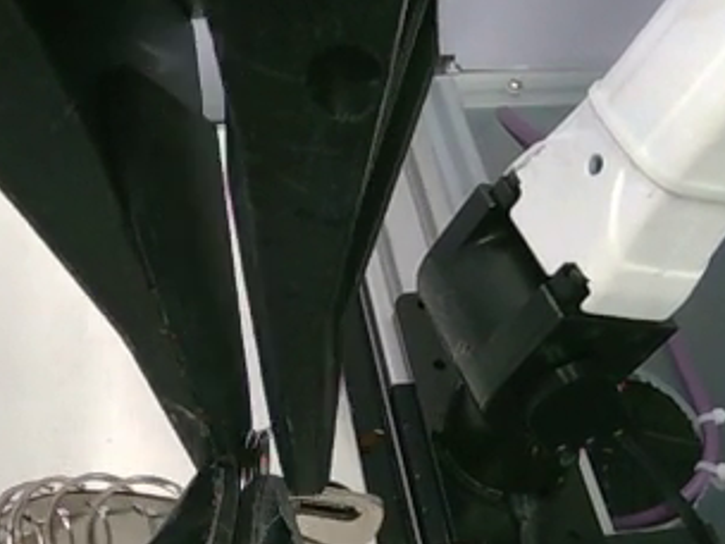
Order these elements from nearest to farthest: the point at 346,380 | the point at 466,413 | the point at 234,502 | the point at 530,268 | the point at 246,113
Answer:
the point at 246,113, the point at 234,502, the point at 530,268, the point at 466,413, the point at 346,380

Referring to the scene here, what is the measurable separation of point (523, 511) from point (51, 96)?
0.37 metres

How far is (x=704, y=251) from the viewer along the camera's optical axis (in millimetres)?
328

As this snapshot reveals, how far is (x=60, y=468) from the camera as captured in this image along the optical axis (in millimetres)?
426

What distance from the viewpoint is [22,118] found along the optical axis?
0.10 m

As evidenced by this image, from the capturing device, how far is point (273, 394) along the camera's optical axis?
0.13 m

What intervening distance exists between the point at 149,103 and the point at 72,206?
1.5 centimetres

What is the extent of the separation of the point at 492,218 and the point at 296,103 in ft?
0.87

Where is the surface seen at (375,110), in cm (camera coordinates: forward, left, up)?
(9.9, -0.1, 1.6)

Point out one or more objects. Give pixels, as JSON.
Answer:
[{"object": "keyring", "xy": [77, 528]}]

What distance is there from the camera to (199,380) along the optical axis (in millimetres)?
132

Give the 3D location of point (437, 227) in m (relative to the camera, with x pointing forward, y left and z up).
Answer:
(0.558, -0.042, 0.024)

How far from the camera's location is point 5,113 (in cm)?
9.7

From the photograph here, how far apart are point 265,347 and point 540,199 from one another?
0.23 meters

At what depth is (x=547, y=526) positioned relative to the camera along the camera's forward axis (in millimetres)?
428

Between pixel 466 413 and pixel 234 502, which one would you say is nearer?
pixel 234 502

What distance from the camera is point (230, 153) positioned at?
0.10m

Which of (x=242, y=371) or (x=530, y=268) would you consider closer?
(x=242, y=371)
